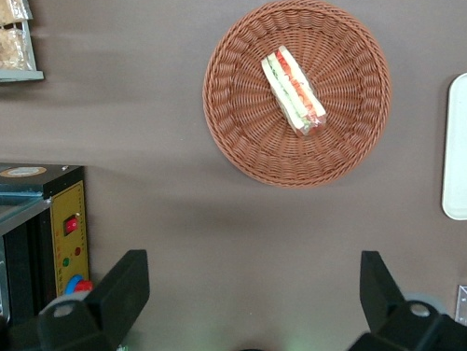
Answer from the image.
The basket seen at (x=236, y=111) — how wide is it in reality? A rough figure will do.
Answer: 12 in, roughly.
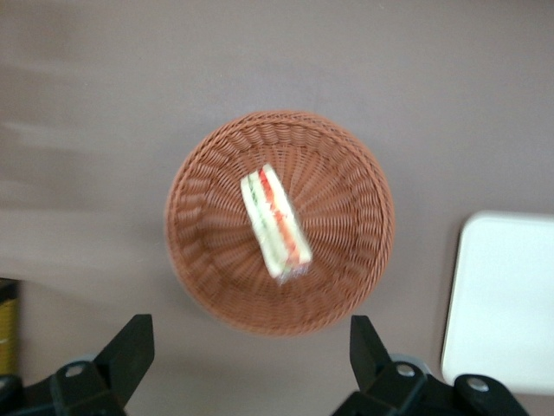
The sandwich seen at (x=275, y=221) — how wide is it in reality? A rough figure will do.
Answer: 2 in, roughly.
